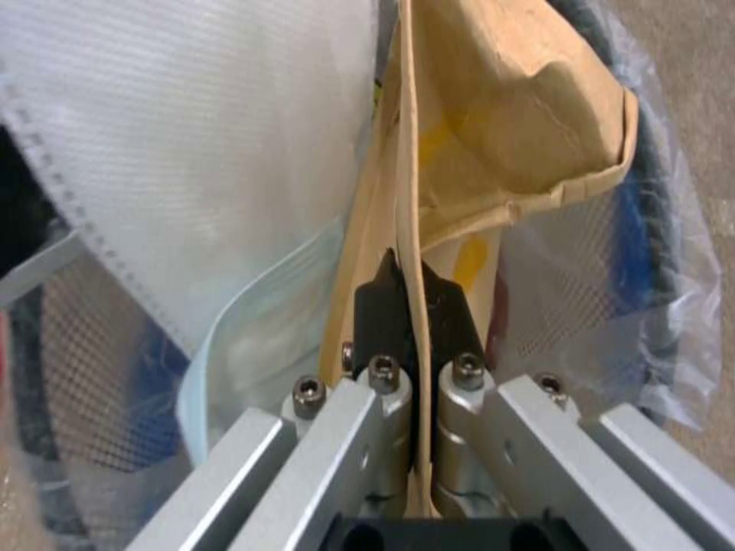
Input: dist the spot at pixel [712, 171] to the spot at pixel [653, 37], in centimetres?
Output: That's roughly 18 cm.
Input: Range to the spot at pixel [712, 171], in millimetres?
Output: Its depth is about 511 mm.
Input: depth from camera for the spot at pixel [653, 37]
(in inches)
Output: 22 in, roughly.
